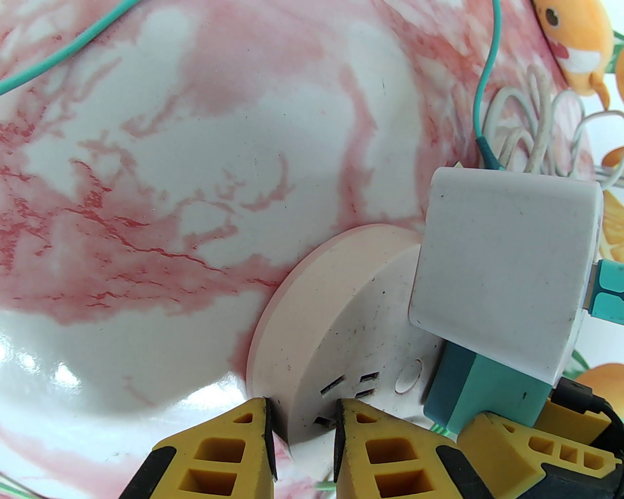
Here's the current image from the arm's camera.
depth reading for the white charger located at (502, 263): 63 mm
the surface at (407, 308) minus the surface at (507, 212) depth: 30 mm
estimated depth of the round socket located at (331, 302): 82 mm
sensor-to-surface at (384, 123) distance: 112 mm
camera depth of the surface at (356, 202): 112 mm
